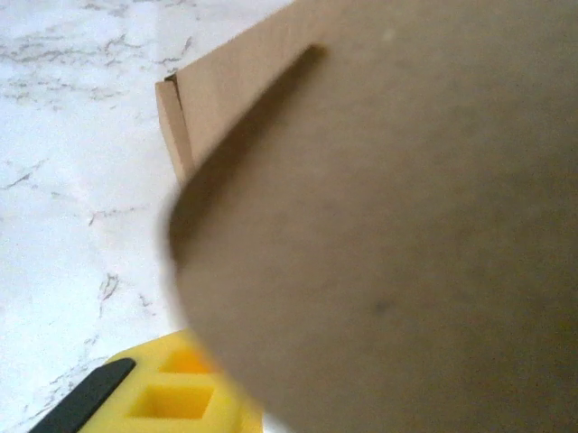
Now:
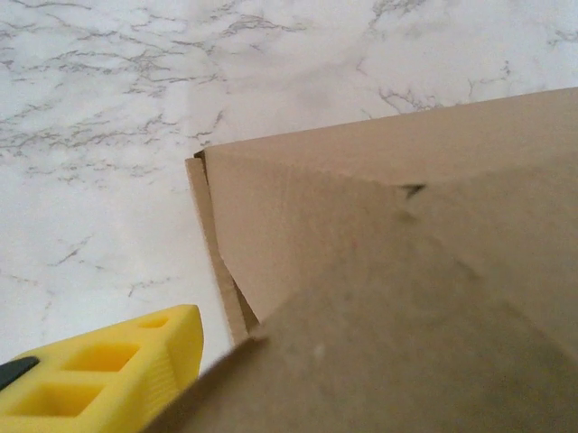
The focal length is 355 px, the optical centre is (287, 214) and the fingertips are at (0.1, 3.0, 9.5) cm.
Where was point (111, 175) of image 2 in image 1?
[67, 96]
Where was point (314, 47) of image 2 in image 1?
out of view
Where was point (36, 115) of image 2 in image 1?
out of view
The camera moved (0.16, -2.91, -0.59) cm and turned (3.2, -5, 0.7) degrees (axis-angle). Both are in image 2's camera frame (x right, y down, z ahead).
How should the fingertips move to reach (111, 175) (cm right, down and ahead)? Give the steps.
Match in image 1: (67, 96)
Lens distortion: small
Corrected for the turn = (67, 96) rotated by (-3.2, 5, -0.7) degrees = (110, 125)
Parallax in y = 125 − 175 = -50 px
Pixels from centre = 125 − 214 = -89 px
Depth = (focal length × move down − pixels from centre × move ahead) ÷ parallax = (355 × (-2.91) − (-89) × (-0.59)) ÷ (-50) = (-1033.05 − 52.51) ÷ (-50) = -1085.56 ÷ (-50) = 21.7 cm
Right of the camera = (x − centre x) × depth ÷ focal length = (111 − 287) × 21.7 ÷ 355 = -10.8 cm
Down from the camera = (y − centre y) × depth ÷ focal length = (175 − 214) × 21.7 ÷ 355 = -2.4 cm
Offset = (right, down, depth) − fingertips = (-10.8, -2.4, 21.7) − (0.1, 3.0, 9.5) = (-10.9, -5.4, 12.2) cm
If I closed now, would that point be between the fingertips? no
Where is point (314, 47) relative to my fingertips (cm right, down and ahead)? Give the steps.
Match in image 1: out of view, so can't triangulate
Estimated depth ≈ 27.3 cm
Right of the camera ≈ 2.1 cm
Down from the camera ≈ -13.0 cm
Offset = (right, down, depth) − fingertips = (2.1, -13.0, 27.3) − (0.1, 3.0, 9.5) = (2.0, -16.0, 17.8) cm
If I closed now, would that point be between the fingertips? no
